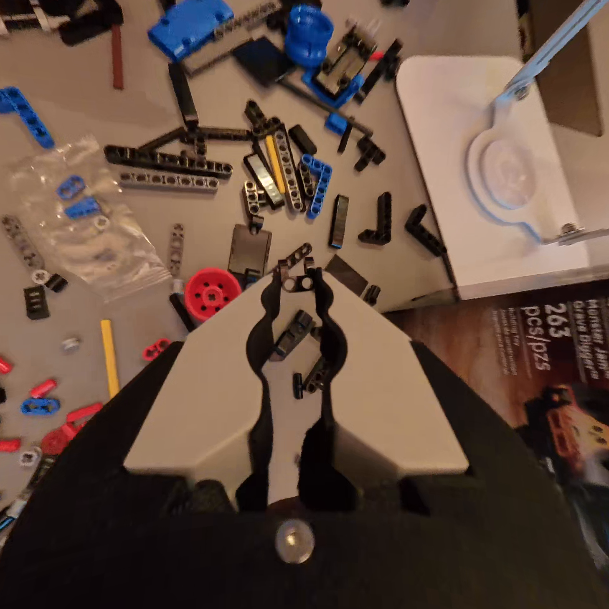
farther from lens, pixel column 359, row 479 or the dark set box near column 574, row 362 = The dark set box near column 574, row 362.
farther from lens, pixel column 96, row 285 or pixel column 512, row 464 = Pixel column 96, row 285.
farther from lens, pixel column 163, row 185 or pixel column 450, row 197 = Pixel column 450, row 197.
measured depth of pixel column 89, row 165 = 188 mm.
